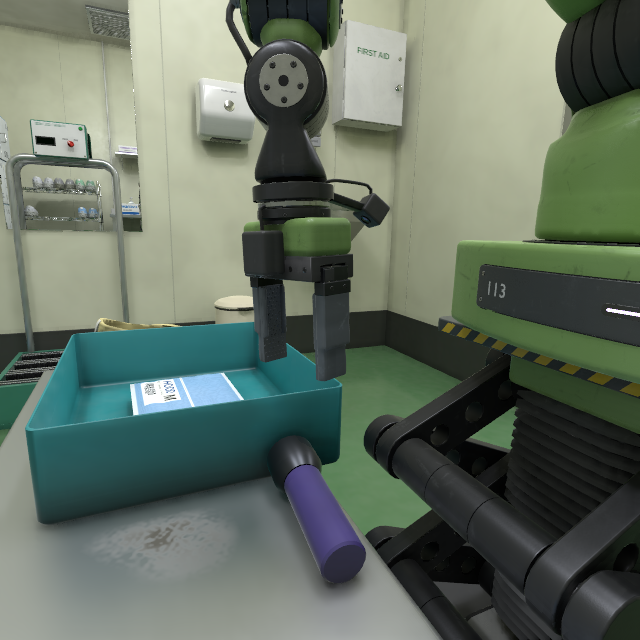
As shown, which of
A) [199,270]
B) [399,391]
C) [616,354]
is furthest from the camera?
[199,270]

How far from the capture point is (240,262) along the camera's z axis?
2297 millimetres

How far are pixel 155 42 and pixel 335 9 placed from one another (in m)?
2.069

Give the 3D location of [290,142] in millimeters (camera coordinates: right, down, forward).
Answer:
(-23, -137, 328)

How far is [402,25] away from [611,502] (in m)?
2.779

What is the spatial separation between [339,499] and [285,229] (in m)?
1.013

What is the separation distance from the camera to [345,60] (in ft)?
7.078

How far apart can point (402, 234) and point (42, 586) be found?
7.935ft

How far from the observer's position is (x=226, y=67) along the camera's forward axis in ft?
6.818

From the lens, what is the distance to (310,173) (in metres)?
0.337

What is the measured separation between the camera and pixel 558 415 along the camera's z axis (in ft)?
1.283

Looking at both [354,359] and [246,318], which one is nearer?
[246,318]

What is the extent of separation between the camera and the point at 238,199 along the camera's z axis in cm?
222.7

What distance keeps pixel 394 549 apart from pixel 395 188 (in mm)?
2384

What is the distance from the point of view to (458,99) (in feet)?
6.699

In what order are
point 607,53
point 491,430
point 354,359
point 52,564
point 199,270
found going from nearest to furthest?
point 607,53
point 52,564
point 491,430
point 199,270
point 354,359

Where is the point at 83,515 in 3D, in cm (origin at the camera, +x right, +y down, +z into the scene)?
(-22.8, 18.8, 40.9)

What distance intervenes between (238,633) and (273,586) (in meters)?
0.046

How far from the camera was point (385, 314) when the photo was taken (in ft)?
8.962

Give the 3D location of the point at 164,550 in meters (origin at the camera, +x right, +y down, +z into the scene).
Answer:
(-0.137, 0.203, 0.374)

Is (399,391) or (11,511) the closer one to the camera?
(11,511)

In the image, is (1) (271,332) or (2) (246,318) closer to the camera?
(1) (271,332)

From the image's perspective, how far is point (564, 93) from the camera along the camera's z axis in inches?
14.61
